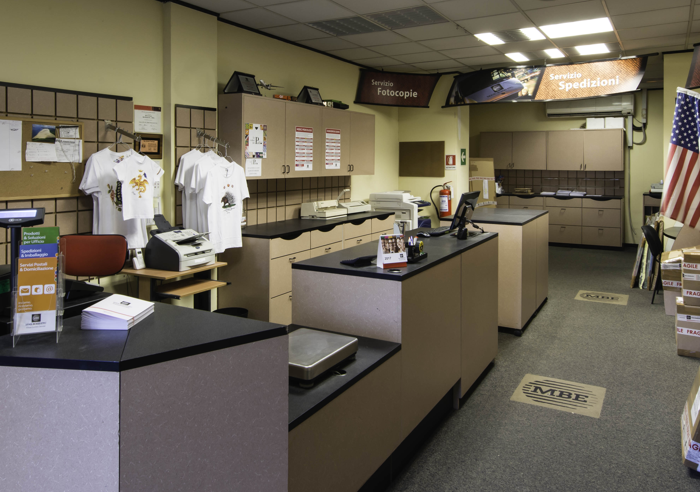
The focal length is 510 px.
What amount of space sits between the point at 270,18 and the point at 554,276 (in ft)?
16.4

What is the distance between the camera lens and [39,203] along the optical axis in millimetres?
3431

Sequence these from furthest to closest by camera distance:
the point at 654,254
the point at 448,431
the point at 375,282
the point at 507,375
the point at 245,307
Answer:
the point at 654,254 > the point at 245,307 > the point at 507,375 > the point at 448,431 > the point at 375,282

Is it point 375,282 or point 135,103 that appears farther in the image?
point 135,103

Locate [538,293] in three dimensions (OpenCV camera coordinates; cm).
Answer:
(190, 43, 534)

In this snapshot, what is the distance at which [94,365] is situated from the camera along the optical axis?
1.34m

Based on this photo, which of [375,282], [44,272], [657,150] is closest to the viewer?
[44,272]

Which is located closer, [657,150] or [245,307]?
[245,307]

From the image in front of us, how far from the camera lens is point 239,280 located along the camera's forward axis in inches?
193

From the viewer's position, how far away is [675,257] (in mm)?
5007

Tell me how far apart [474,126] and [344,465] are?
9.18 metres

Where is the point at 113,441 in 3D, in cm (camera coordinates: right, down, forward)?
(-59, 47, 136)

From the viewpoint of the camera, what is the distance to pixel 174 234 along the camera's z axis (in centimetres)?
383

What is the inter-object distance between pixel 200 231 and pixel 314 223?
5.07 feet

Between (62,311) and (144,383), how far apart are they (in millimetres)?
382

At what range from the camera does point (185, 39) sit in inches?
164

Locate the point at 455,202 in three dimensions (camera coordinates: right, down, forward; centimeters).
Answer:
(160, -72, 779)

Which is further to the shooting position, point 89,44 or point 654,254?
point 654,254

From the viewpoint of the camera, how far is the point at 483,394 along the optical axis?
3.54 meters

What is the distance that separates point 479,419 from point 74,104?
3.37 m

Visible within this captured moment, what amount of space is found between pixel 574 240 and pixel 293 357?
28.1ft

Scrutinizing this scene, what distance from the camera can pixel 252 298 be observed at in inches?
191

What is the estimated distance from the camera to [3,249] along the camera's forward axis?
325 cm
